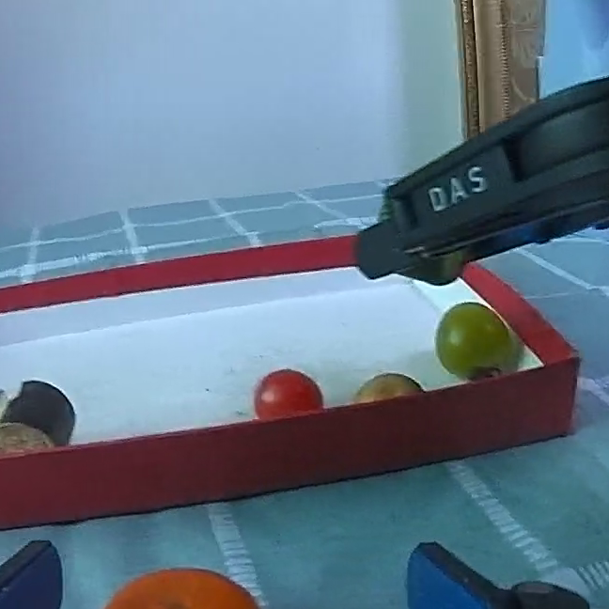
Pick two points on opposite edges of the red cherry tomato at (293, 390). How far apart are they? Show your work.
Actual size: about 2.6 cm
Opposite edges: (255, 397), (318, 386)
Size in the image = sqrt((318 - 255)^2 + (397 - 386)^2) = 64 px
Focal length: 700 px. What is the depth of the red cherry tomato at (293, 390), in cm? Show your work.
Distance from the camera = focal length * actual size / size in the image = 700 * 2.6 / 64 = 28.4 cm
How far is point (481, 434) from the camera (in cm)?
25.3
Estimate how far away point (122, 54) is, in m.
1.08
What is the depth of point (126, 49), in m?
1.08
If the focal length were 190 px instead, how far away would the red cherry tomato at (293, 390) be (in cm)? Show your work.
Distance from the camera = focal length * actual size / size in the image = 190 * 2.6 / 64 = 7.7 cm
